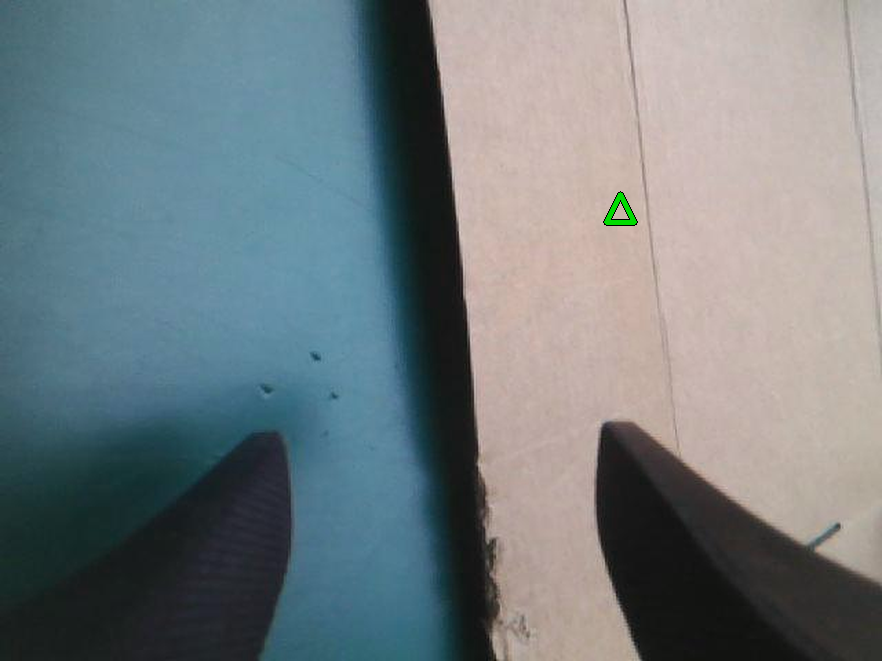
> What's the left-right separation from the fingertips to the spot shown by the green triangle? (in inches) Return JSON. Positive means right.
{"right_in": 2.4}
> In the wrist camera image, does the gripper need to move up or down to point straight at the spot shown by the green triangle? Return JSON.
{"answer": "up"}
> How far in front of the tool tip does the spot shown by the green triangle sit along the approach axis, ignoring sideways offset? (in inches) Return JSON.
{"answer_in": 4.7}
